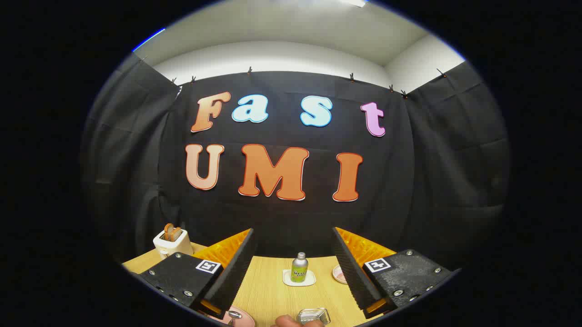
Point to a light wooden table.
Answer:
(273, 290)

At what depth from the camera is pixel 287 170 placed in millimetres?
770

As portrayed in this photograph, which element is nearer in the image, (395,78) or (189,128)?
(189,128)

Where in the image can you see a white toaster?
[169,245]

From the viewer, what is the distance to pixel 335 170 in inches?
30.71

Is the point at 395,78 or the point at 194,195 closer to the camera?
the point at 194,195

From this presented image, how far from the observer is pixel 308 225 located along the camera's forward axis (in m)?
0.759

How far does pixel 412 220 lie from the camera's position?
701mm

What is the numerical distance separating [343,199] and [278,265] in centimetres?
53.3

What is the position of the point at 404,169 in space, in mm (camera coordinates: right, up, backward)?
(714, 2, -775)

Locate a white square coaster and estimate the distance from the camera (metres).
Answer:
(287, 278), 0.463 metres

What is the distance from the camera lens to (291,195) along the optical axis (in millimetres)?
767

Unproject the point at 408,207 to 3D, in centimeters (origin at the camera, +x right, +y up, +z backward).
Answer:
(77.0, -29.3, -75.5)

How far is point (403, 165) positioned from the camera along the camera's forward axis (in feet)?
2.547

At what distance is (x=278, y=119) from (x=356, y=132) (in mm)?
453

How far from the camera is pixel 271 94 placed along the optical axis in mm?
785

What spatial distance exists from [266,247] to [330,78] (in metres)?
1.295

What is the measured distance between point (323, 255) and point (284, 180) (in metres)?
0.570

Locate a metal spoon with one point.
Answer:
(234, 314)

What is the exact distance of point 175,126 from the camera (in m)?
0.744

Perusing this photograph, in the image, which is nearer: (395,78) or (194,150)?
(194,150)

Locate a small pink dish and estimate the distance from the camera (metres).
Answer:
(338, 274), 0.463 metres

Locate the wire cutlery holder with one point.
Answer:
(313, 315)
